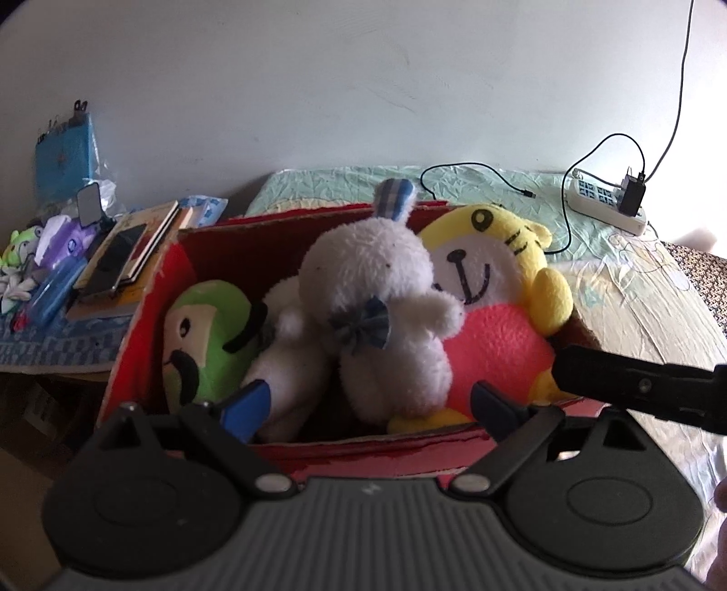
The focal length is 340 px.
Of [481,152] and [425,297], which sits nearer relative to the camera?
[425,297]

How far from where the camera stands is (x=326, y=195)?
545 mm

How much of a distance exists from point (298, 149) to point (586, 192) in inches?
21.81

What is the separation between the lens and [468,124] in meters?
0.57

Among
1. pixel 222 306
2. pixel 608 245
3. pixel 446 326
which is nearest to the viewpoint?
pixel 446 326

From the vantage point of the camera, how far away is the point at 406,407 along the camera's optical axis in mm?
171

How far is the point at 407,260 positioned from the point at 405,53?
505 mm

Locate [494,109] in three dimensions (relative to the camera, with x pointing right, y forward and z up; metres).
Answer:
(0.225, 0.543, 0.365)

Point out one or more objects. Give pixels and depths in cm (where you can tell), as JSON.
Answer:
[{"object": "red cardboard box", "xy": [150, 291], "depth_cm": 20.3}, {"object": "power strip", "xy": [605, 200], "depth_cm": 49.5}, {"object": "green plush", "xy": [205, 337], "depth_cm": 19.3}, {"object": "side table", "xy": [46, 346]}, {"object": "white rabbit plush", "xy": [377, 300], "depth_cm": 17.5}, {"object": "yellow tiger plush", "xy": [495, 282], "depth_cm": 19.8}]

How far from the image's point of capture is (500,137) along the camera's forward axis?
581mm

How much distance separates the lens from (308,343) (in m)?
0.20

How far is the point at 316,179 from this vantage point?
0.59m

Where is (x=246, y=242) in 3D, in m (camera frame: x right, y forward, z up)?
(-0.108, 0.268, 0.049)

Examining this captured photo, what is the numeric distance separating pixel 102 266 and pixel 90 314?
81 mm

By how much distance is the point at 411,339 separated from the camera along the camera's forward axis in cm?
17.6

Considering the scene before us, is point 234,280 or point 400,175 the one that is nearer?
point 234,280

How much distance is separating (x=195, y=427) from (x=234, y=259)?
0.23 m

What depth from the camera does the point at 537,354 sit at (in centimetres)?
18.4
